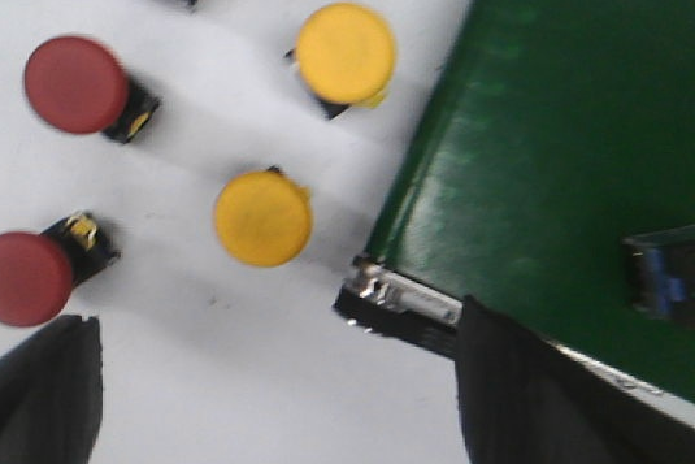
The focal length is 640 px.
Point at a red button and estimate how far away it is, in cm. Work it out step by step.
Location: (21, 269)
Endpoints: (20, 232), (20, 325)
Span in the image = 325 - 232 = 93 px
Real span: about 3.5 cm
Depth = focal length * real span / span in the image = 640 * 3.5 / 93 = 24.1 cm
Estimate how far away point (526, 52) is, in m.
0.24
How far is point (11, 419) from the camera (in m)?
0.08
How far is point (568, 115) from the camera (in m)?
0.25
